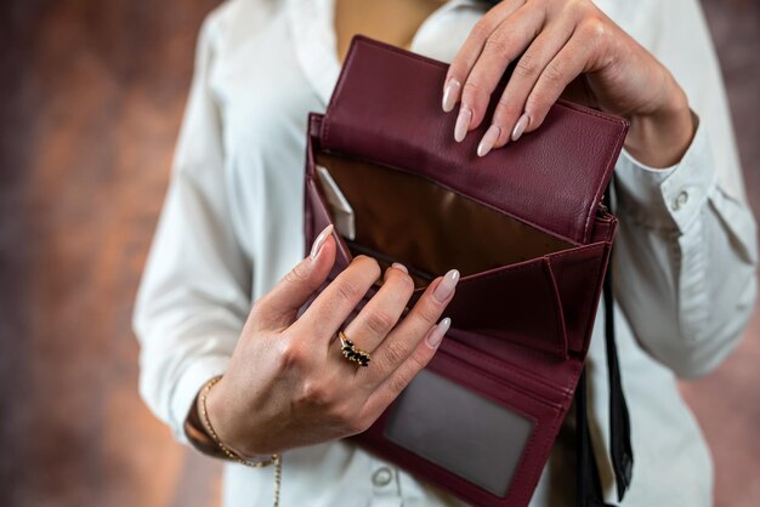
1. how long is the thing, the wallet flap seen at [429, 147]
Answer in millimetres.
180 mm.
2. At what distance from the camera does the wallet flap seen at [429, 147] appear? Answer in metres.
0.657 m.
